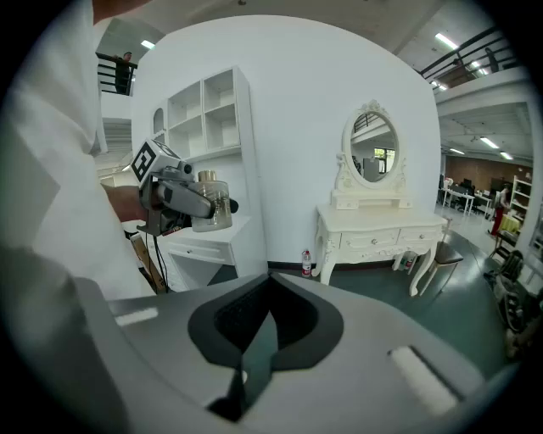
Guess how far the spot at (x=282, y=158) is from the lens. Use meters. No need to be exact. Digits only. 1.04
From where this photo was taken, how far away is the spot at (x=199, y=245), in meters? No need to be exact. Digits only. 0.72
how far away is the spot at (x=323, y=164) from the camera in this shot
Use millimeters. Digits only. 974
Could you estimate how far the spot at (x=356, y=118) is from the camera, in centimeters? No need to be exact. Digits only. 75
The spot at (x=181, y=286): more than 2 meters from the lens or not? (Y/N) N
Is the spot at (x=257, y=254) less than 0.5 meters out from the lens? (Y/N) N
